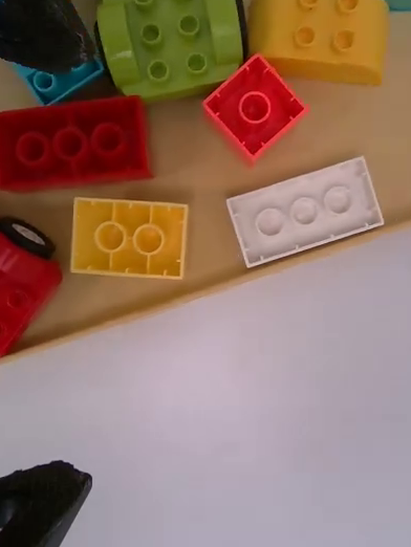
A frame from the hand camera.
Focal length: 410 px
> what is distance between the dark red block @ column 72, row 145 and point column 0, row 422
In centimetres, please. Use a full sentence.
The Euclidean distance from the dark red block @ column 72, row 145 to point column 0, row 422 measures 14.1 centimeters.
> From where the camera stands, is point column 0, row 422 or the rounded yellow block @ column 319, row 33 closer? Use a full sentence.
Looking at point column 0, row 422 and the rounded yellow block @ column 319, row 33, what sits nearer the lens is the rounded yellow block @ column 319, row 33.
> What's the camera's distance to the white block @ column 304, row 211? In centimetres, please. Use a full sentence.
Seen from the camera, the white block @ column 304, row 211 lies at a depth of 18.2 centimeters.
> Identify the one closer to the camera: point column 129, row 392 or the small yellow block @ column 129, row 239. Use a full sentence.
From the camera's viewpoint, the closer of point column 129, row 392 and the small yellow block @ column 129, row 239 is the small yellow block @ column 129, row 239.
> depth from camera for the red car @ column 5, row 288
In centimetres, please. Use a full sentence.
The photo places the red car @ column 5, row 288 at a depth of 17.4 centimeters.
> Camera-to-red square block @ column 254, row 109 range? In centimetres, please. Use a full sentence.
The camera sees the red square block @ column 254, row 109 at a depth of 17.0 centimeters.
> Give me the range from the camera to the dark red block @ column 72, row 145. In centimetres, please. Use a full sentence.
Measured from the camera, the dark red block @ column 72, row 145 is 17.4 centimeters away.
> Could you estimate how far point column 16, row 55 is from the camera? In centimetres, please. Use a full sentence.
Measured from the camera, point column 16, row 55 is 8.9 centimeters away.
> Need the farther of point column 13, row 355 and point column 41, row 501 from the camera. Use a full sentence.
Of the pair point column 13, row 355 and point column 41, row 501, the one farther out is point column 13, row 355.
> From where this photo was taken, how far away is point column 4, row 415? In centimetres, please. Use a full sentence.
The estimated depth of point column 4, row 415 from the camera is 20.7 centimeters.
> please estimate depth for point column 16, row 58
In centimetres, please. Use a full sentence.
The camera is separated from point column 16, row 58 by 9.1 centimeters.
